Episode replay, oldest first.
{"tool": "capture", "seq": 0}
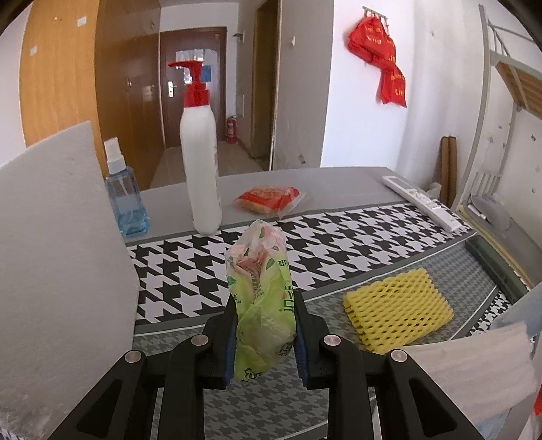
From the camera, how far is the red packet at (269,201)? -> About 29.5 centimeters.
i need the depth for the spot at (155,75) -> About 237.0 centimeters.
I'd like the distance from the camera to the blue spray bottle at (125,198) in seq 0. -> About 23.2 centimeters.
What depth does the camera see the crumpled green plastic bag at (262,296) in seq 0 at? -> About 9.5 centimeters.
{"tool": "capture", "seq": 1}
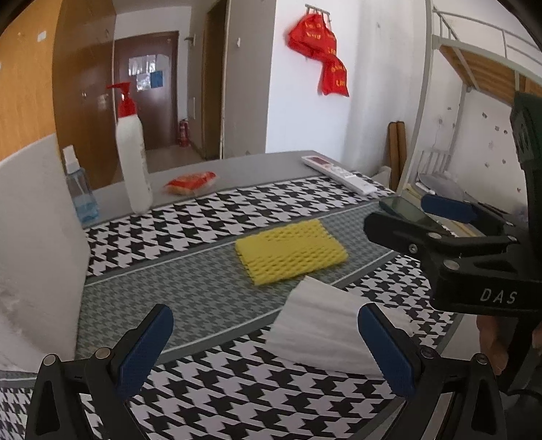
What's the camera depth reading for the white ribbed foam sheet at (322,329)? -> About 16.2 centimeters.
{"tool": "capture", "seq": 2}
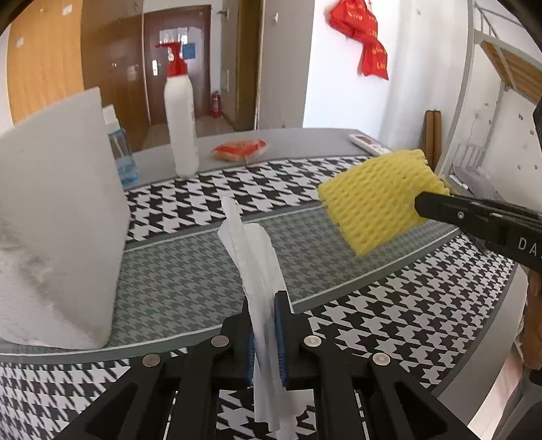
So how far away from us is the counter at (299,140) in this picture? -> About 44.5 centimeters.
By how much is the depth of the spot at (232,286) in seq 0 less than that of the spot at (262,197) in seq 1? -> 25.2 centimeters.
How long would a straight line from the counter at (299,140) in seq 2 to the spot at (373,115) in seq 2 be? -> About 137.3 centimeters.
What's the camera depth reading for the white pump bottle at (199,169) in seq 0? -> About 21.8 centimeters.
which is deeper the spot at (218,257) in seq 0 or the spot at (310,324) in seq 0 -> The spot at (218,257) in seq 0.
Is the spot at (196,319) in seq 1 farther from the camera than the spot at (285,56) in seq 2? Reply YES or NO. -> NO.
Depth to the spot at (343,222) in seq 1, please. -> About 31.7 centimeters.
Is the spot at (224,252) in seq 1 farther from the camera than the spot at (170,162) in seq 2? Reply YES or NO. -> NO.
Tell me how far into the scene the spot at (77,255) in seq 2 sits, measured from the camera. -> About 10.7 centimeters.
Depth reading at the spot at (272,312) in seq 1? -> About 18.4 centimeters.
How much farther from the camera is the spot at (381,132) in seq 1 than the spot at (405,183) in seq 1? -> About 60.9 centimeters.
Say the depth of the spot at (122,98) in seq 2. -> About 152.0 centimeters.
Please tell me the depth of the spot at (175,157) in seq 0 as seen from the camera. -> About 285.4 centimeters.
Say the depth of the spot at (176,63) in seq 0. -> About 16.3 centimeters.
